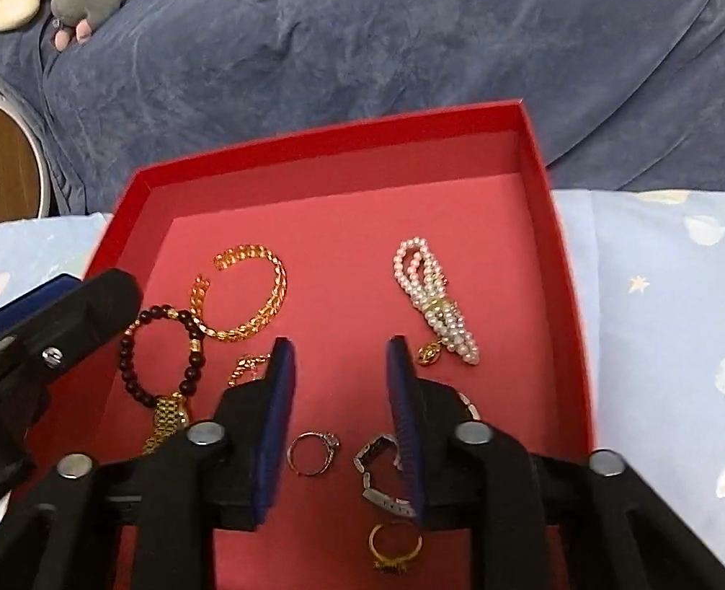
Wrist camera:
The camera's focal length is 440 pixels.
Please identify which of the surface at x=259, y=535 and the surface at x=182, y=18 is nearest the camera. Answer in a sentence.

I'd say the surface at x=259, y=535.

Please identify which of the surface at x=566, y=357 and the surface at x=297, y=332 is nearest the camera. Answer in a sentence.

I'd say the surface at x=566, y=357.

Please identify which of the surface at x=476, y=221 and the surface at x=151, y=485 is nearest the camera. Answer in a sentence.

I'd say the surface at x=151, y=485.

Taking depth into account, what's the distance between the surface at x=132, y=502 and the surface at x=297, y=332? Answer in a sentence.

They're about 6.1 in apart.

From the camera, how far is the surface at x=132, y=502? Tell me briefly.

2.6 in.

